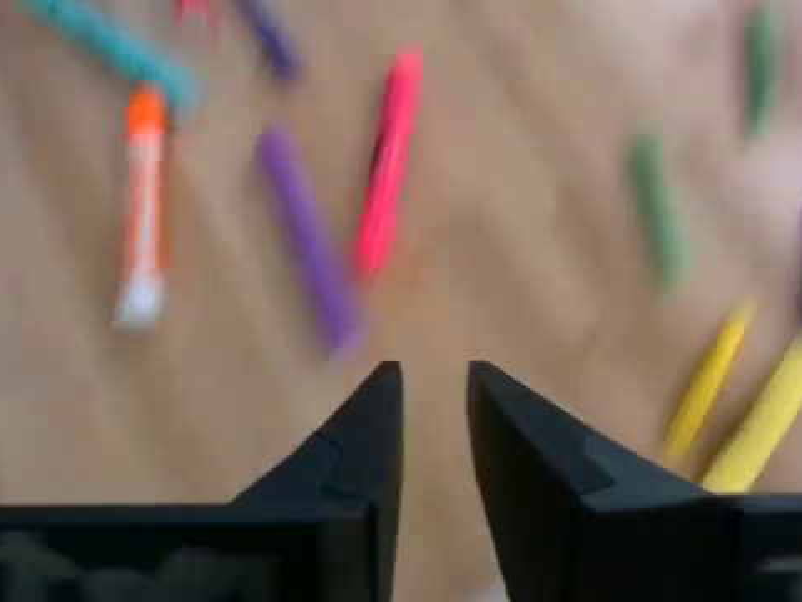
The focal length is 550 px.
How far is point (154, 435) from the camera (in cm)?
25.6
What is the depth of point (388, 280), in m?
0.281
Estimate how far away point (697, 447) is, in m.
0.265
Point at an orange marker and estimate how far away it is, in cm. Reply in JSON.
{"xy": [141, 300], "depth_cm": 25.8}
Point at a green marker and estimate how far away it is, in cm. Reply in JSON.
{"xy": [650, 184], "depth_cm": 30.1}
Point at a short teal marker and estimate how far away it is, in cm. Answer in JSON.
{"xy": [137, 61], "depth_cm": 29.1}
